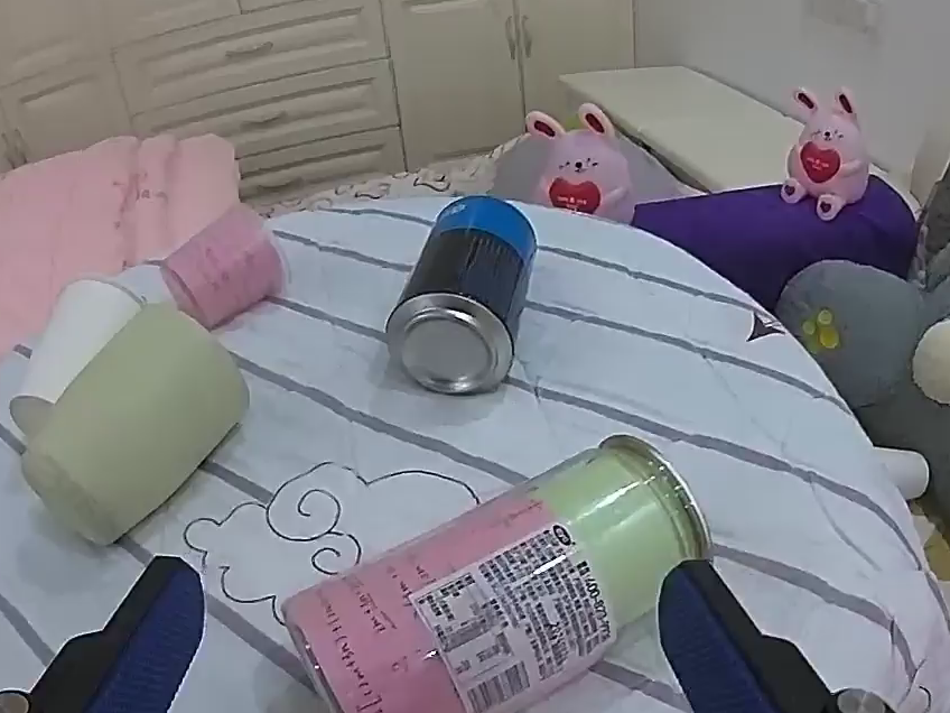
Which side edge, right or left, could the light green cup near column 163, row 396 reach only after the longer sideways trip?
right
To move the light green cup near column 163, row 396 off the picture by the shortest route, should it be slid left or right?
left
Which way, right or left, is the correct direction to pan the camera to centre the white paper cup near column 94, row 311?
left
